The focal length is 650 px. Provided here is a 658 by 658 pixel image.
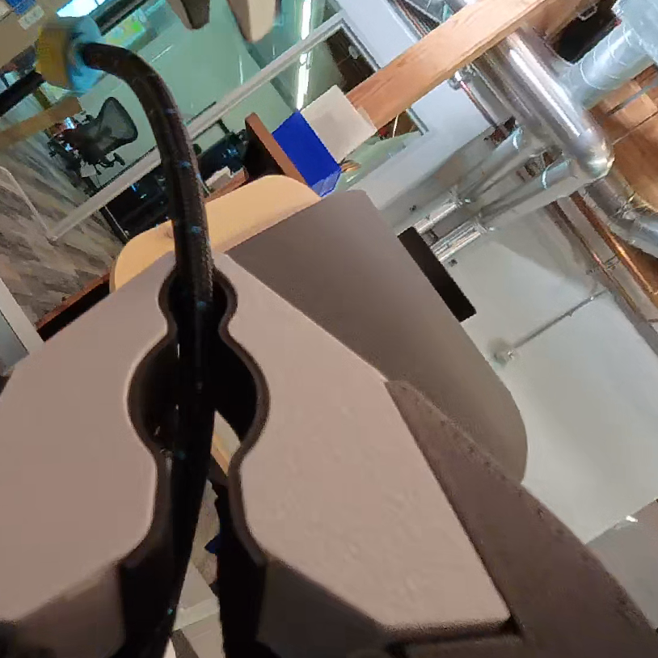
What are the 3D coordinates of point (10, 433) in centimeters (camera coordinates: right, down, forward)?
(-4.2, 1.4, 7.8)

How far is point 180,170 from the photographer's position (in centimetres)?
11.5

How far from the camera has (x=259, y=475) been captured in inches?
3.14

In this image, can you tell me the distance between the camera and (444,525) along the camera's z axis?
78 millimetres

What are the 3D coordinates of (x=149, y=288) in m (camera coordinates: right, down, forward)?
(-0.033, -0.007, 0.112)

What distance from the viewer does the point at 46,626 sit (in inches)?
2.36

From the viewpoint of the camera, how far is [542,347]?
4951 mm

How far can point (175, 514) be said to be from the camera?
0.380ft

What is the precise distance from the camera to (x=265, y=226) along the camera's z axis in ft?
1.669

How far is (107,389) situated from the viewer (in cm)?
8.8

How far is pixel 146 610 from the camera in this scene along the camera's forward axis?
0.073 m
